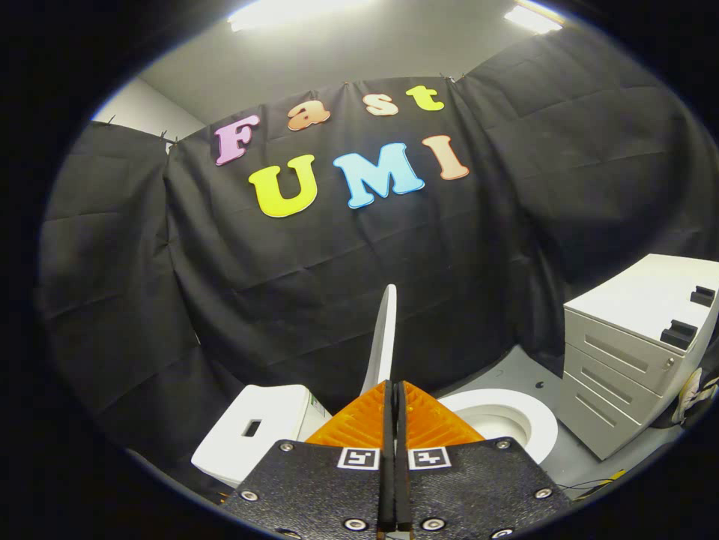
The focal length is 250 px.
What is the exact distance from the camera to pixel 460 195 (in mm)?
1050

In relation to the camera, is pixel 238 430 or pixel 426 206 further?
pixel 426 206

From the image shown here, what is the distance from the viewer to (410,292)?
1031 mm

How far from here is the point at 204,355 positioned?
0.880m

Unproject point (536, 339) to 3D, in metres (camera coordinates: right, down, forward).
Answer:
(0.963, 0.440, 1.047)

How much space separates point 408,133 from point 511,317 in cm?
122.6

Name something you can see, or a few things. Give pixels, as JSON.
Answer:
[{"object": "toilet lid", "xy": [383, 341]}]

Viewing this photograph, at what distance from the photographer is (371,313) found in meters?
1.024

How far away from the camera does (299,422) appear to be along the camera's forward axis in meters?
0.349

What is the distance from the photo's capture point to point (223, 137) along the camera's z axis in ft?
3.218

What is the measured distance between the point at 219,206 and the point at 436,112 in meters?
1.222

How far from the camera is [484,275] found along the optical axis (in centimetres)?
106.4

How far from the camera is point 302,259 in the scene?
1016 mm

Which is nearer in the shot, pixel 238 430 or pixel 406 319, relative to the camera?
pixel 238 430

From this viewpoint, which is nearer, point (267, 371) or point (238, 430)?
point (238, 430)

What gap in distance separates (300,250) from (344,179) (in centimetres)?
39.9

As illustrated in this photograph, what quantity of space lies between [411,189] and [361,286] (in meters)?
0.541

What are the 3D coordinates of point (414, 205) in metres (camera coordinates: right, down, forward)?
(0.235, -0.331, 1.032)
